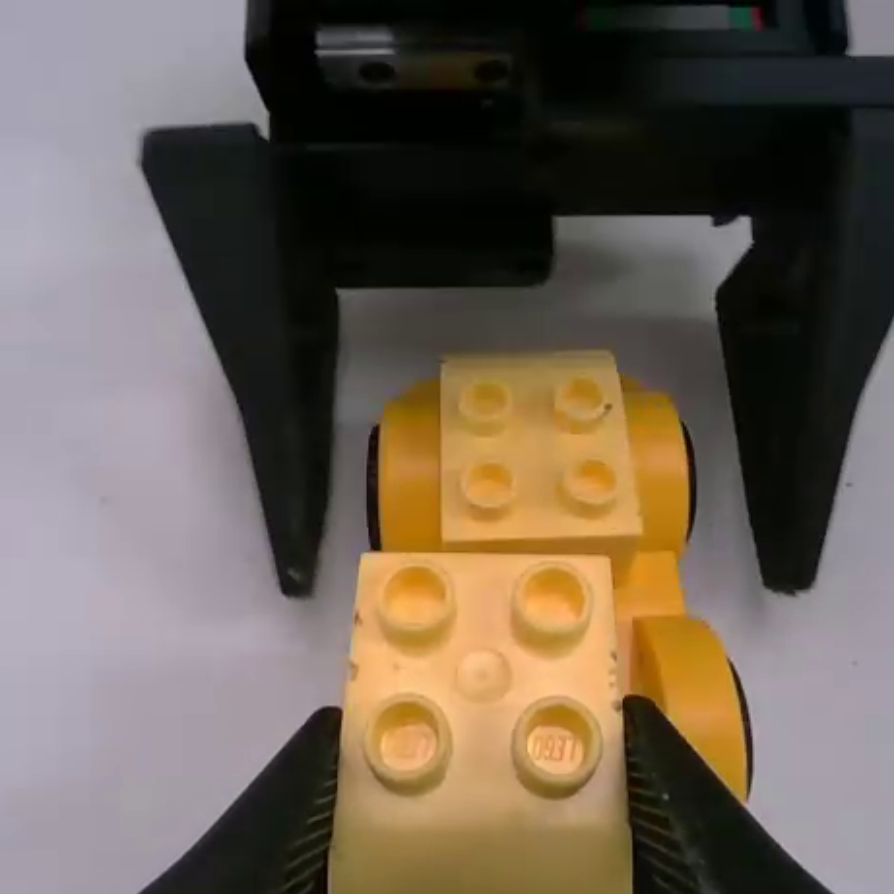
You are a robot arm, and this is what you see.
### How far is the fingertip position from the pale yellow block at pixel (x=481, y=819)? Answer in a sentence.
The Euclidean distance from the gripper fingertips to the pale yellow block at pixel (x=481, y=819) is 17 millimeters.

